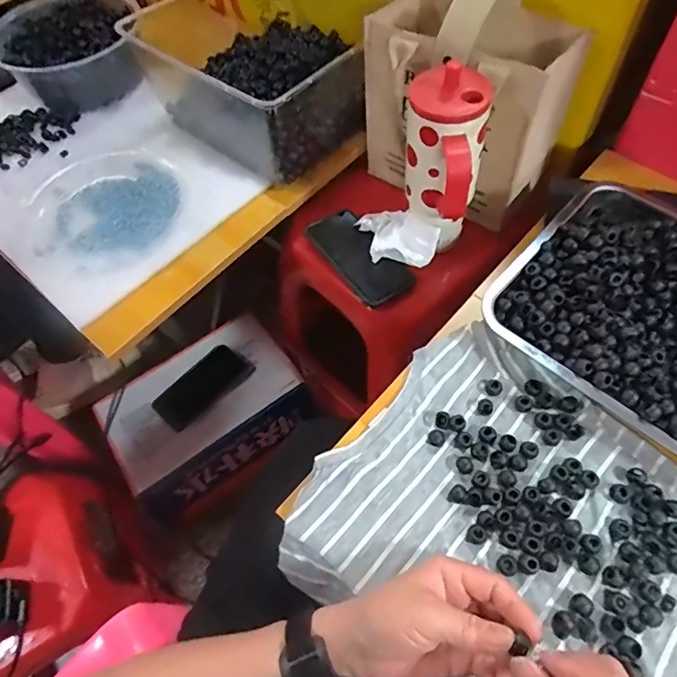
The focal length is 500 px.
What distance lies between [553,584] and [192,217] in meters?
0.59

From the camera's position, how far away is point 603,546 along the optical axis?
15.59 inches

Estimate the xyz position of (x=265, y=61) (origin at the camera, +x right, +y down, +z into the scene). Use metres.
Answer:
(-0.103, -0.391, 0.700)

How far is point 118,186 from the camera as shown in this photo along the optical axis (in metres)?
0.69

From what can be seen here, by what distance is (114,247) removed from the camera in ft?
2.13

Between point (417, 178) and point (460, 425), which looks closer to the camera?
point (460, 425)

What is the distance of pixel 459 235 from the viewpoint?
26.01 inches

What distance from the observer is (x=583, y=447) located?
1.439 feet

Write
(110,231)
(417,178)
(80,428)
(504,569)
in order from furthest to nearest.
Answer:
1. (80,428)
2. (110,231)
3. (417,178)
4. (504,569)

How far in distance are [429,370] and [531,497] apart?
0.14 meters

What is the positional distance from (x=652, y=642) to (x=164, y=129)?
2.741 feet

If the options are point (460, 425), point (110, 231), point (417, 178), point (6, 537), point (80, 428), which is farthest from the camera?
point (80, 428)

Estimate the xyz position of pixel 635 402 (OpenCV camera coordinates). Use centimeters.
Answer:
(25.0, 5.4, 41.4)

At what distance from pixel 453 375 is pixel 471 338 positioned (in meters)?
0.04

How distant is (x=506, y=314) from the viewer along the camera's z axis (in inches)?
18.92

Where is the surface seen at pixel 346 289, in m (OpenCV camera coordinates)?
(0.013, -0.071, 0.724)

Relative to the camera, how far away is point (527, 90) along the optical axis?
518 millimetres

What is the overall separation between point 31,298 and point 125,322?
0.528 ft

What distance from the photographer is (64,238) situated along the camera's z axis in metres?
0.65

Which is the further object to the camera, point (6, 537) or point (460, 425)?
point (6, 537)

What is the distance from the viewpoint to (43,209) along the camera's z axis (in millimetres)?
703

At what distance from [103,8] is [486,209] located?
2.478ft

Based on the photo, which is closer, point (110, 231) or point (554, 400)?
point (554, 400)
